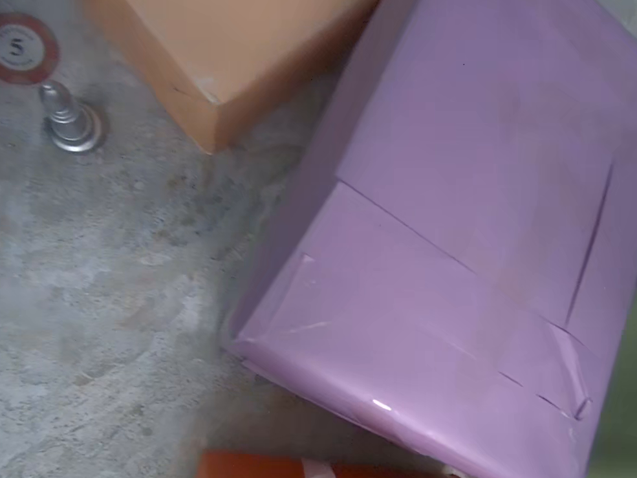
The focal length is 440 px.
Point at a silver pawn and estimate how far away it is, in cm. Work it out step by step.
Pixel: (74, 123)
Edge pixels: (40, 100), (97, 145)
Size in the image = √((97 - 40)² + (145 - 100)²) = 73 px
Actual size ≈ 3.8 cm
Depth = focal length × actual size / size in the image = 440 × 3.8 / 73 = 22.9 cm
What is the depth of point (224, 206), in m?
0.285
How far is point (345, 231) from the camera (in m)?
0.170
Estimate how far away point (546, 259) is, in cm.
20.3
